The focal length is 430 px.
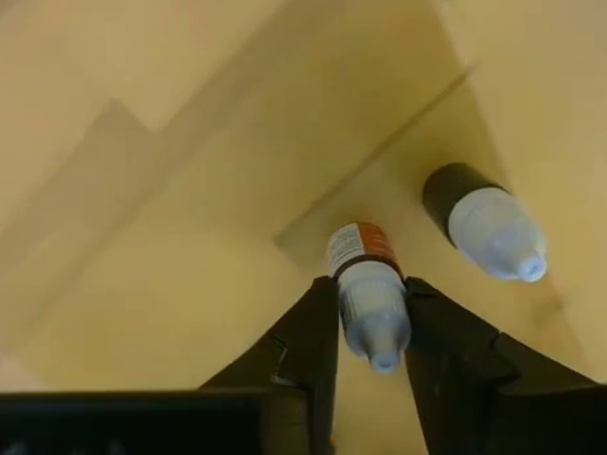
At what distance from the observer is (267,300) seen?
0.140 meters

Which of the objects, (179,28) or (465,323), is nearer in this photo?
(465,323)

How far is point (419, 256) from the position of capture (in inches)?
5.31

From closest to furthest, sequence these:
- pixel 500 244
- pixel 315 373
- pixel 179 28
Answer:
pixel 315 373 → pixel 500 244 → pixel 179 28

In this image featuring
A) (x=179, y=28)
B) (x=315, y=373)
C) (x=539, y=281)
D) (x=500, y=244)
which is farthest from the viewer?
(x=539, y=281)

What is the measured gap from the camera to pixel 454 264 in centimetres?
13.6

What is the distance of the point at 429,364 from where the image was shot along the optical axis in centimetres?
8.8

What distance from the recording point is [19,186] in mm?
126

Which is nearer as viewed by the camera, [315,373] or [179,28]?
[315,373]

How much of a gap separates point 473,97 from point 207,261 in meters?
0.091

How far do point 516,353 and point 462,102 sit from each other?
0.247ft

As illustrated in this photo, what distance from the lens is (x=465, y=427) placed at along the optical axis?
71 millimetres

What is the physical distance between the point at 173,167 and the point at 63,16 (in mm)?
44

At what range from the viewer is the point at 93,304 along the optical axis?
0.140 meters

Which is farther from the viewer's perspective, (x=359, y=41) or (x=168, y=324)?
(x=168, y=324)

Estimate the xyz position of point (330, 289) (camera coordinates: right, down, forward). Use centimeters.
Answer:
(0.6, 1.4, 9.8)

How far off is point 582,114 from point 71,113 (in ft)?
0.465

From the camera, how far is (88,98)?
11.7 centimetres

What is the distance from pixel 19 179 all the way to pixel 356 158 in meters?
0.094

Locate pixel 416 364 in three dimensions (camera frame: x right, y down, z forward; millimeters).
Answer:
(26, 31, 96)

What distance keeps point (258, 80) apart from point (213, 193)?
34 mm

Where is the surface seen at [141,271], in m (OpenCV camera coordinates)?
(-0.049, 0.013, 0.136)

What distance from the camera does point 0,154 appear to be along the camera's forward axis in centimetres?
12.2
